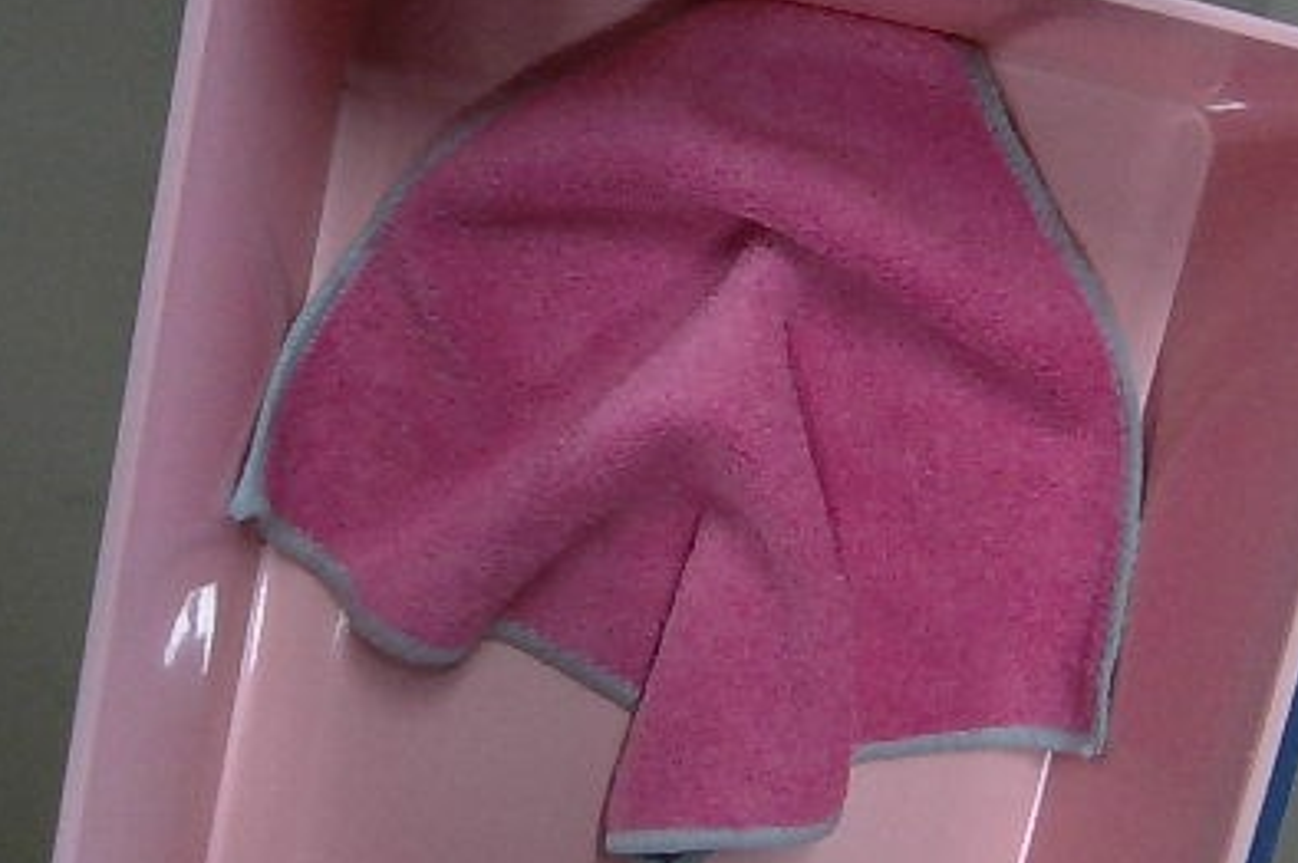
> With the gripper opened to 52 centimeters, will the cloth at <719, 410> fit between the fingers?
Yes
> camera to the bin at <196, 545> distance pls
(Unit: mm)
351
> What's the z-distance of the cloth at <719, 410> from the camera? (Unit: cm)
37.0
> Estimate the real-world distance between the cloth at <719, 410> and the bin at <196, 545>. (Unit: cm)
12.6
